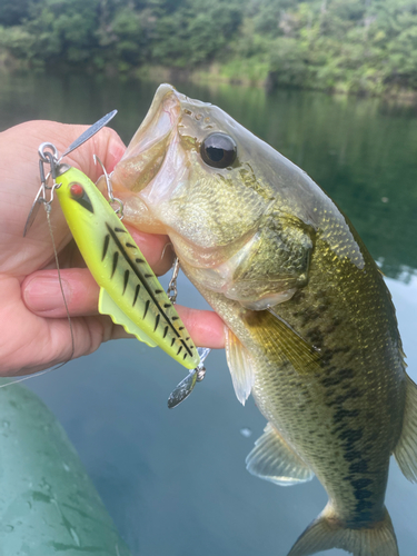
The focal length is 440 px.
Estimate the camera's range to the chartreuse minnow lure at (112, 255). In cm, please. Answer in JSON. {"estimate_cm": 14.5}
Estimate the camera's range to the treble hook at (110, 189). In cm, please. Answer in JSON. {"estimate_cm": 15.4}
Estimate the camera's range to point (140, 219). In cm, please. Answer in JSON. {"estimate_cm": 16.7}
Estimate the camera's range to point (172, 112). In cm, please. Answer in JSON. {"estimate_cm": 16.5}
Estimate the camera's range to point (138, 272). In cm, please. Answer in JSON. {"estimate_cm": 15.2}
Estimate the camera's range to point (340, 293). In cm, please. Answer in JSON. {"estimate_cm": 19.4}
